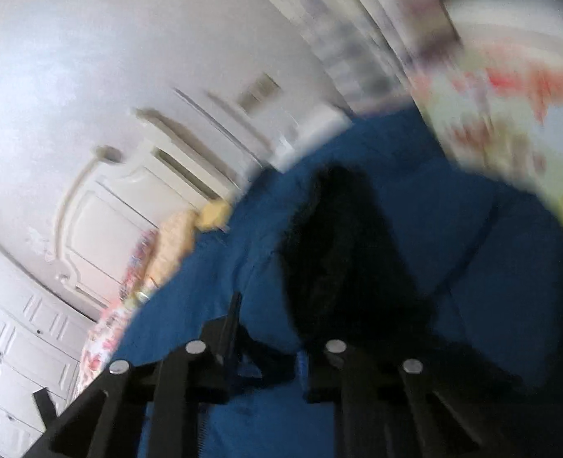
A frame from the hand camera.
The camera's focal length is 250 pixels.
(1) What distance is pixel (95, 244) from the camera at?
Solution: 124.3 cm
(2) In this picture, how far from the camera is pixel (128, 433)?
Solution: 4.2 cm
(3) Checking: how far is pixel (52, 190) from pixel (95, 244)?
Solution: 44.5 cm
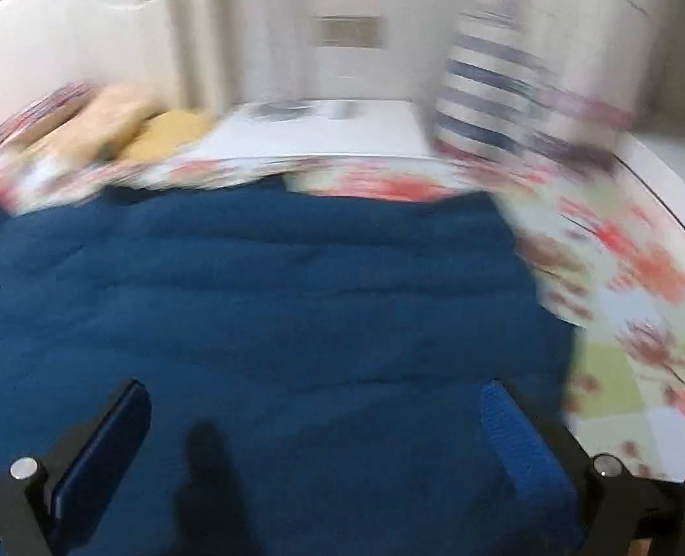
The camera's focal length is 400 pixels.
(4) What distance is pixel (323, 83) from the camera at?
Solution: 105.1 cm
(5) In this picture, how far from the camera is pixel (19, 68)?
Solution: 93.4 cm
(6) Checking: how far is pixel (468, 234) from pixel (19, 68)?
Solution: 156.7 cm
